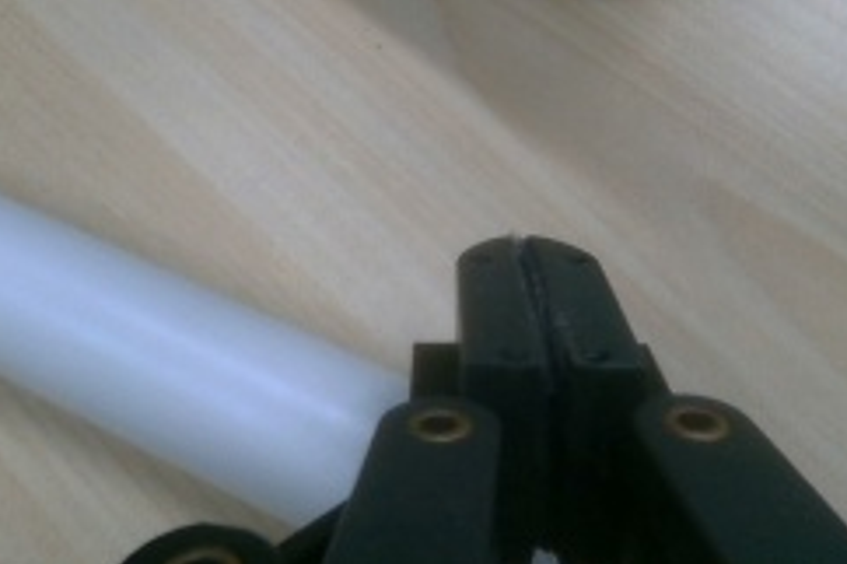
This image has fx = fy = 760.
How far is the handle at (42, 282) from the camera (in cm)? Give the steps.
Actual size: about 2.6 cm
Edges: (0, 372), (69, 227)
Apparent size = sqrt((69 - 0)^2 + (372 - 227)^2) = 161 px
Distance from the camera = focal length * actual size / apparent size = 760 * 2.6 / 161 = 12.3 cm
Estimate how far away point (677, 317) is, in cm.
13.8
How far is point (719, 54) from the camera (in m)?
0.165
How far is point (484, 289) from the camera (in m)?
0.092
